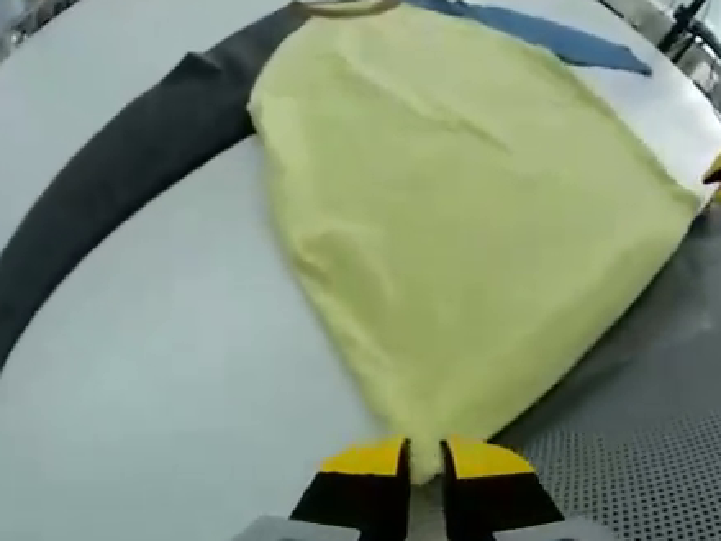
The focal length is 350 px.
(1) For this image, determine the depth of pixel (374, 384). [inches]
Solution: Around 6.4 inches
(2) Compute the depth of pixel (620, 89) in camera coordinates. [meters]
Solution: Around 0.317 meters
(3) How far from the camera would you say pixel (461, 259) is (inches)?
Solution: Around 7.6 inches
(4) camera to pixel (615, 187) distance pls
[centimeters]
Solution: Around 23.1 centimeters
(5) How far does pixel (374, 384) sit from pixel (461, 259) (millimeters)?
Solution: Around 85 millimeters
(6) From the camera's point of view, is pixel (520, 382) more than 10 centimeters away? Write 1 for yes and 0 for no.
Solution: 1
